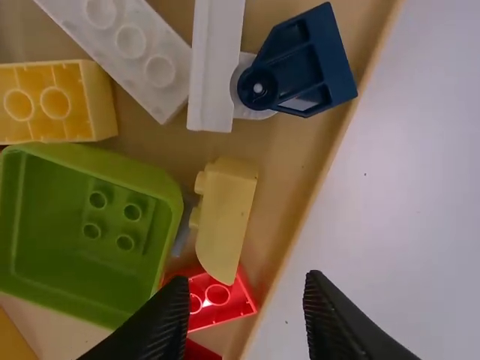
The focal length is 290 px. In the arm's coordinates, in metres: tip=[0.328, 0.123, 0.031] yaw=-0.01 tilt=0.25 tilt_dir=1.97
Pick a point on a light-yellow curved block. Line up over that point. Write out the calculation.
Light-yellow curved block: pixel (226, 213)
Going straight down, the gripper lands at: (258, 224)
Gap right in the image ≈ -0.011 m
Gap up in the image ≈ 0.017 m
Image right, in the arm's axes = (cos(yaw), sin(yaw)) = (cos(-0.01), sin(-0.01)) = (1.000, -0.010)
Image up, in the arm's axes = (-sin(yaw), cos(yaw)) = (0.010, 1.000)
Move = gap right · image right + gap up · image up = -0.011 · (1.000, -0.010) + 0.017 · (0.010, 1.000) = (-0.011, 0.017) m
Target = tip + move = (0.328, 0.123) + (-0.011, 0.017) = (0.317, 0.140) m
Length of the move = √((-0.011)² + 0.017²) = 0.02025 m
Lined up already (within 0.02 m)? 0.02025 ≥ 0.02, so no
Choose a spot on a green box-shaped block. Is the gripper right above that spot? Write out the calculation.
Green box-shaped block: pixel (85, 226)
Going straight down, the gripper lands at: (258, 224)
Gap right in the image ≈ -0.079 m
Gap up in the image ≈ 0.006 m
Image right, in the arm's axes = (cos(yaw), sin(yaw)) = (cos(-0.01), sin(-0.01)) = (1.000, -0.010)
Image up, in the arm's axes = (-sin(yaw), cos(yaw)) = (0.010, 1.000)
Move = gap right · image right + gap up · image up = -0.079 · (1.000, -0.010) + 0.006 · (0.010, 1.000) = (-0.079, 0.007) m
Target = tip + move = (0.328, 0.123) + (-0.079, 0.007) = (0.249, 0.130) m
Length of the move = √((-0.079)² + 0.007²) = 0.079 m
Lined up (within 0.02 m)? 0.079 ≥ 0.02, so no
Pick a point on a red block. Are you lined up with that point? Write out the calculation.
Red block: pixel (218, 297)
Going straight down, the gripper lands at: (258, 224)
Gap right in the image ≈ -0.021 m
Gap up in the image ≈ -0.037 m
Image right, in the arm's axes = (cos(yaw), sin(yaw)) = (cos(-0.01), sin(-0.01)) = (1.000, -0.010)
Image up, in the arm's axes = (-sin(yaw), cos(yaw)) = (0.010, 1.000)
Move = gap right · image right + gap up · image up = -0.021 · (1.000, -0.010) + (-0.037) · (0.010, 1.000) = (-0.021, -0.037) m
Target = tip + move = (0.328, 0.123) + (-0.021, -0.037) = (0.307, 0.086) m
Length of the move = √((-0.021)² + (-0.037)²) = 0.043 m
Lined up (within 0.02 m)? 0.043 ≥ 0.02, so no
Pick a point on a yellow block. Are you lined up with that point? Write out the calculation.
Yellow block: pixel (56, 101)
Going straight down, the gripper lands at: (258, 224)
Gap right in the image ≈ -0.082 m
Gap up in the image ≈ 0.061 m
Image right, in the arm's axes = (cos(yaw), sin(yaw)) = (cos(-0.01), sin(-0.01)) = (1.000, -0.010)
Image up, in the arm's axes = (-sin(yaw), cos(yaw)) = (0.010, 1.000)
Move = gap right · image right + gap up · image up = -0.082 · (1.000, -0.010) + 0.061 · (0.010, 1.000) = (-0.081, 0.062) m
Target = tip + move = (0.328, 0.123) + (-0.081, 0.062) = (0.247, 0.185) m
Length of the move = √((-0.081)² + 0.062²) = 0.102 m
Lined up (within 0.02 m)? 0.102 ≥ 0.02, so no
